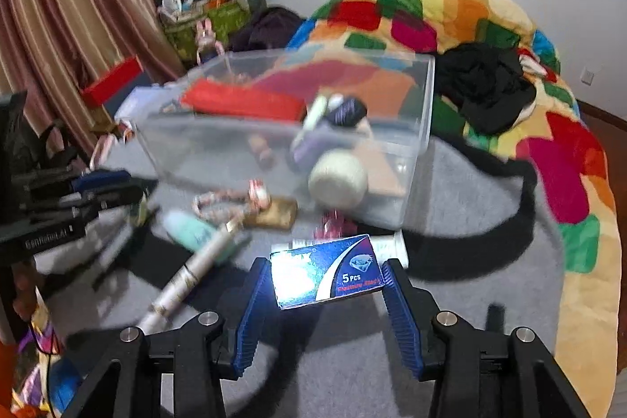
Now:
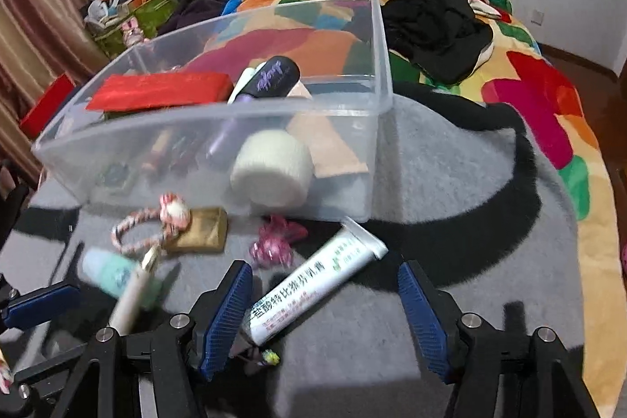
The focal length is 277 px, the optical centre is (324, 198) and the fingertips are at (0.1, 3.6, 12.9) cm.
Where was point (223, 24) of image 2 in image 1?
[296, 48]
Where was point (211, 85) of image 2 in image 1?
[291, 107]
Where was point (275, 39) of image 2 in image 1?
[344, 72]
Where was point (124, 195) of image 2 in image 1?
[206, 176]
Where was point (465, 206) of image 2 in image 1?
[472, 229]
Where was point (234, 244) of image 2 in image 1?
[299, 227]
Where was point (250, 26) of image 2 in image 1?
[321, 55]
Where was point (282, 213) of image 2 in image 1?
[338, 213]
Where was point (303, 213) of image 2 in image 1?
[354, 214]
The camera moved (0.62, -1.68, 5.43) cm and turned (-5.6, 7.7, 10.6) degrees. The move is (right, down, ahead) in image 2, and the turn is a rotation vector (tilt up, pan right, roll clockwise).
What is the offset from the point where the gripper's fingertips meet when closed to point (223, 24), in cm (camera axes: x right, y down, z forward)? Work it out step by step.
In image 1: (296, 48)
Lens distortion: too large to triangulate
Depth by eye ~ 19.4 cm
Right of the camera ~ -8.8 cm
Down from the camera ~ -15.2 cm
Offset = (right, down, depth) - fingertips = (-8.8, -15.2, 19.4) - (0.1, 3.6, 12.9) = (-8.9, -18.8, 6.5) cm
Between the fingers? no
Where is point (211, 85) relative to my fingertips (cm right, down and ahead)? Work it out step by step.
In image 1: (291, 107)
Lens distortion: too large to triangulate
Depth by eye ~ 20.0 cm
Right of the camera ~ -9.2 cm
Down from the camera ~ -9.3 cm
Offset = (right, down, depth) - fingertips = (-9.2, -9.3, 20.0) - (0.1, 3.6, 12.9) = (-9.3, -12.9, 7.1) cm
Between the fingers? no
